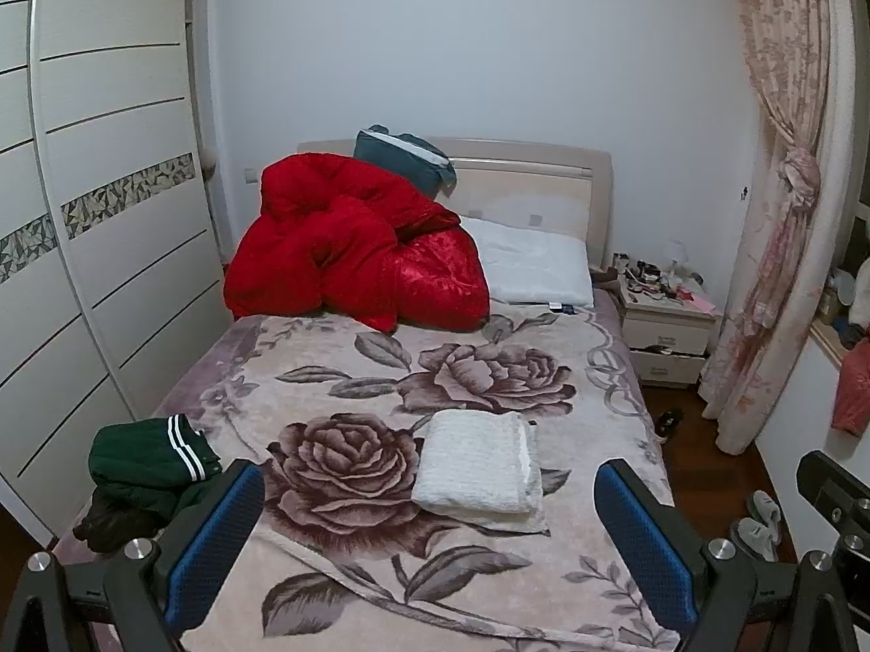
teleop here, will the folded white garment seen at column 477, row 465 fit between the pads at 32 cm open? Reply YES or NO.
YES.
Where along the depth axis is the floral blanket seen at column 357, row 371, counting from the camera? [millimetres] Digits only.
1195
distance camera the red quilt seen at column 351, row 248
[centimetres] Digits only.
132.5
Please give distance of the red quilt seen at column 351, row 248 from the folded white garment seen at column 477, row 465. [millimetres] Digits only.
844
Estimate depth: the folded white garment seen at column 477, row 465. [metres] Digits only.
0.801
